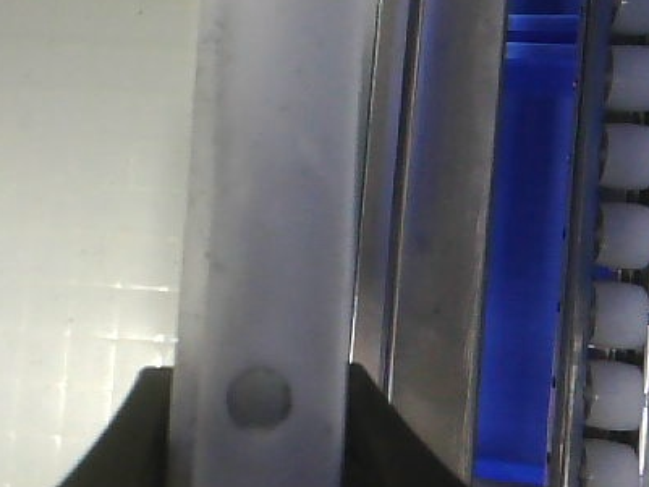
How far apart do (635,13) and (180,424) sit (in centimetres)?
35.1

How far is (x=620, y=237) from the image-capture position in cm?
37.5

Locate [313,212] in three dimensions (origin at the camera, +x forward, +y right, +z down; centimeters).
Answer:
(9.2, -0.1, -0.4)

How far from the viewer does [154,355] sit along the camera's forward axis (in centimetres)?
29.5

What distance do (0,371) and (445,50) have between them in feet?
0.742

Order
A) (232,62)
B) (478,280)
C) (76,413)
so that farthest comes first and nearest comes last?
(478,280) → (76,413) → (232,62)

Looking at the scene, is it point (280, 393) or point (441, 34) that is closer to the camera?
point (280, 393)

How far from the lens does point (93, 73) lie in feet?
0.967

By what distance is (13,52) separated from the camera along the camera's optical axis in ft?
0.966

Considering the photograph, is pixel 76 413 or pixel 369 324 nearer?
pixel 76 413

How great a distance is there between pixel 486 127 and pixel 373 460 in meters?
0.273

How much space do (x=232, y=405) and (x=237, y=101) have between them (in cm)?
3.5

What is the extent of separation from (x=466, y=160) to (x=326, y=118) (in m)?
0.266

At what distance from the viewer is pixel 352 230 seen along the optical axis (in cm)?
9.3

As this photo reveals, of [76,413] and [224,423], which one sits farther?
[76,413]

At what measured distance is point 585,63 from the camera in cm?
39.0

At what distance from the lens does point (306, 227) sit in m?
0.092

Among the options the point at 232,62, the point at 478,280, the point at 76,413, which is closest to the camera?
the point at 232,62

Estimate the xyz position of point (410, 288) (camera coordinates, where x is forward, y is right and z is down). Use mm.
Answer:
(346, 36, 19)

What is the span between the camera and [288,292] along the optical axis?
0.090m

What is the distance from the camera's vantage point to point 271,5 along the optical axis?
0.090m

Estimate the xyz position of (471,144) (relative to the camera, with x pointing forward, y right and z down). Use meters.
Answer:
(0.351, 0.063, -0.043)

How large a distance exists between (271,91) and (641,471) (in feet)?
1.114
